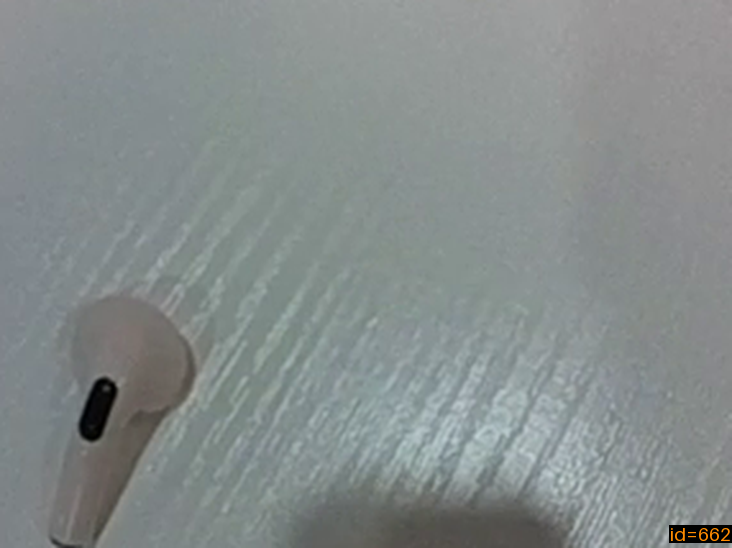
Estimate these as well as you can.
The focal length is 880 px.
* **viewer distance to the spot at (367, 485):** 10.6 cm.
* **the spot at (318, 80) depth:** 12.5 cm.
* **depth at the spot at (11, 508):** 10.9 cm.
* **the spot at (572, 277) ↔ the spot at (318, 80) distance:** 4.6 cm.
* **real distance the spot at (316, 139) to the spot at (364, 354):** 3.2 cm.
